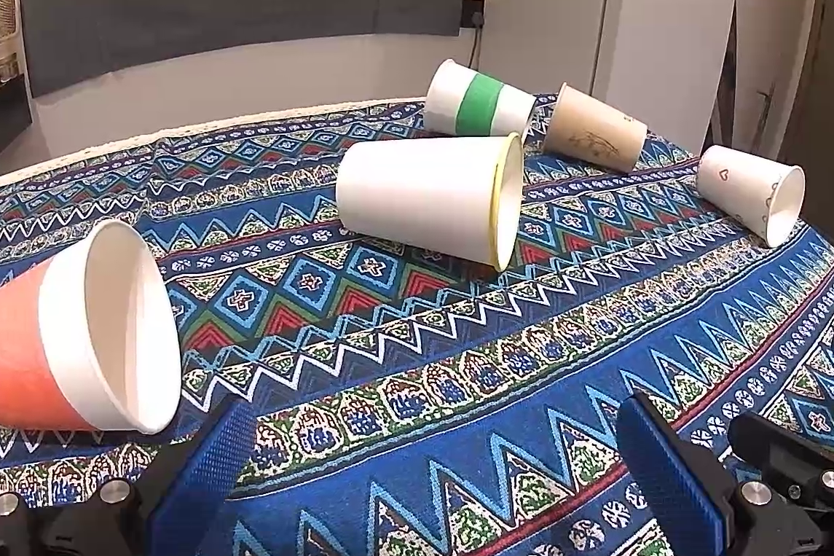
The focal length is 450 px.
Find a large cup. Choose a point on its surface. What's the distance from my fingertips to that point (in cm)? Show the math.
Where the fingertips would meet: pixel (432, 389), depth ~ 13.1 cm
Large cup: pixel (449, 196), depth ~ 20.7 cm
Forward = object depth - fingertip depth = 20.7 - 13.1 = 7.6 cm
Right of the fingertips ~ 0.8 cm
Down from the fingertips ~ -7.0 cm
Total distance = sqrt(forward**2 + right**2 + down**2) = sqrt(7.6**2 + 0.8**2 + (-7.0)**2) = 10.4 cm
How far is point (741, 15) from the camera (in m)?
1.388
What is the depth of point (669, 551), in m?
0.117
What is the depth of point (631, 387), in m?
0.181
